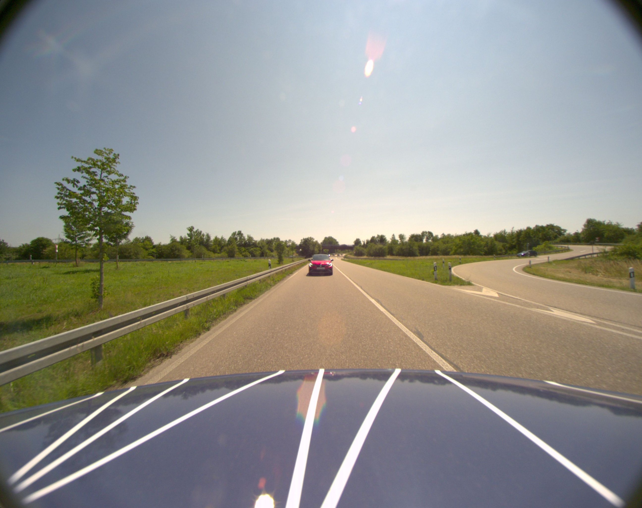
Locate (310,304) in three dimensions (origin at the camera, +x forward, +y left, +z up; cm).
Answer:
(767, 41, -162)

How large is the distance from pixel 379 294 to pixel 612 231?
10921 cm

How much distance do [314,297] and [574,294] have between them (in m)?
10.5

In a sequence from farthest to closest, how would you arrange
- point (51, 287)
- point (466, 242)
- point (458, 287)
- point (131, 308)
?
point (466, 242) → point (51, 287) → point (458, 287) → point (131, 308)

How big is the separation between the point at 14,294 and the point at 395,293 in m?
14.8

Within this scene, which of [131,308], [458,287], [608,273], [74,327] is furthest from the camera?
[608,273]

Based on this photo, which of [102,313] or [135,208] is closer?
[102,313]

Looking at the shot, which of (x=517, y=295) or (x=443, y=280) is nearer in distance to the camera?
(x=517, y=295)

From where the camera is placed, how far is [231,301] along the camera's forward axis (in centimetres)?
702

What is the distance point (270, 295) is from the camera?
9.47 meters

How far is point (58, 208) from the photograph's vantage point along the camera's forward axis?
570cm

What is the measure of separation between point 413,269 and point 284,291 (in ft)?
49.4

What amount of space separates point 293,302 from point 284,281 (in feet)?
20.3

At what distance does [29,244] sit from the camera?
77422 millimetres

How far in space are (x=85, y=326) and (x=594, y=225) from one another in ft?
401

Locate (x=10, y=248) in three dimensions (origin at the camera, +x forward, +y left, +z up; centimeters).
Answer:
(7265, 10062, 246)

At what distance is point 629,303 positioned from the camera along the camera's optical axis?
753 centimetres

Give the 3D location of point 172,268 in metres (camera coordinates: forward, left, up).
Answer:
(21.04, 14.00, -1.14)

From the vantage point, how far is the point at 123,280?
13.2 metres

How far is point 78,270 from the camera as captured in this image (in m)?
19.3

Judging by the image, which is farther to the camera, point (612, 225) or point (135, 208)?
point (612, 225)

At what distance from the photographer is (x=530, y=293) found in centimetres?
907

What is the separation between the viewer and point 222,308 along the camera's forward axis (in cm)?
640
